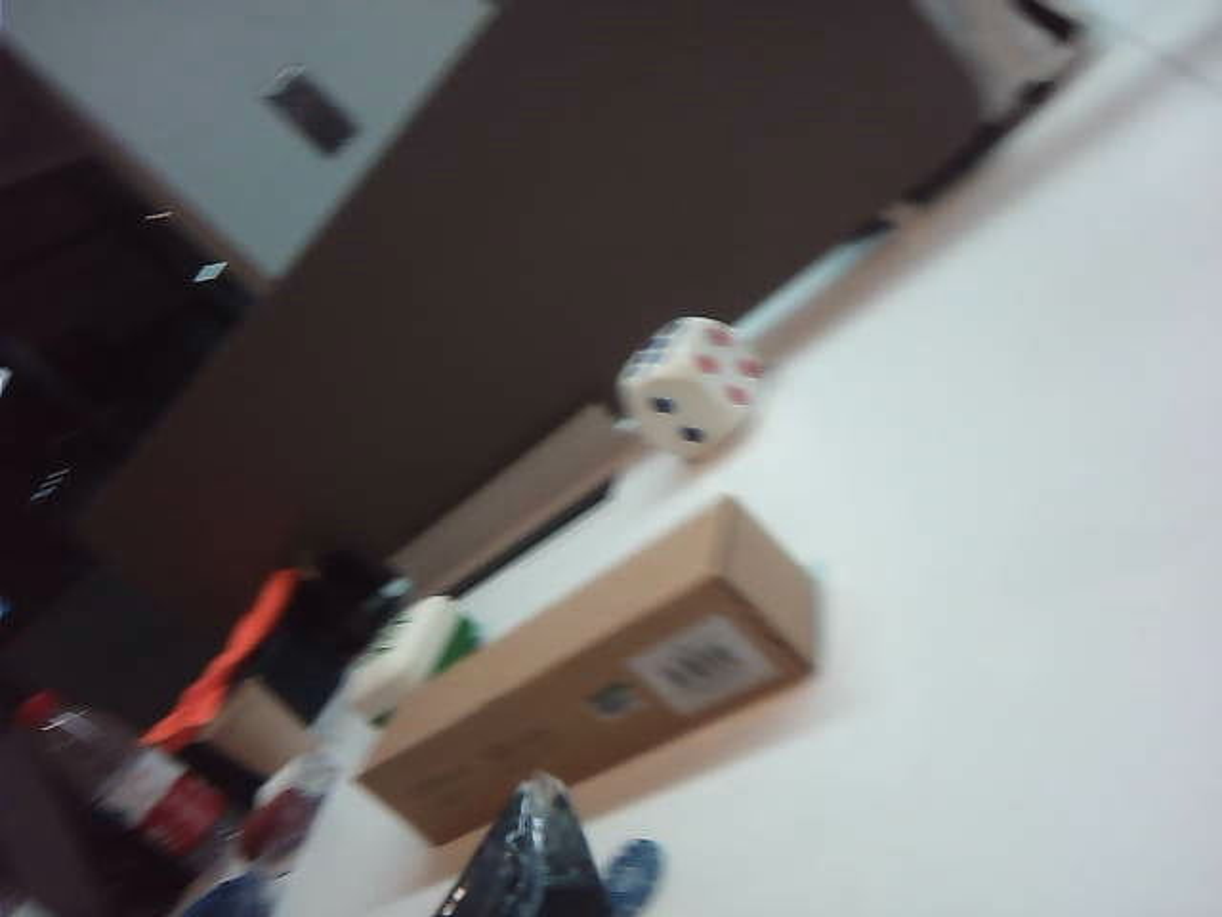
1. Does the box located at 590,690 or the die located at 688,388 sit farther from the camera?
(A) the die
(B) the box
(A) the die
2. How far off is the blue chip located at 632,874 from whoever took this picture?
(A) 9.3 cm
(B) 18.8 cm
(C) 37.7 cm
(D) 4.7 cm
(C) 37.7 cm
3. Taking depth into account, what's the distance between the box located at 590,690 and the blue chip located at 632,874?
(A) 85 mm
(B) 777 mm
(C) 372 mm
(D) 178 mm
(A) 85 mm
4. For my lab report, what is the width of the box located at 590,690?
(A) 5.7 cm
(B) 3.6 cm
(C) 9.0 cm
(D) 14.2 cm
(C) 9.0 cm
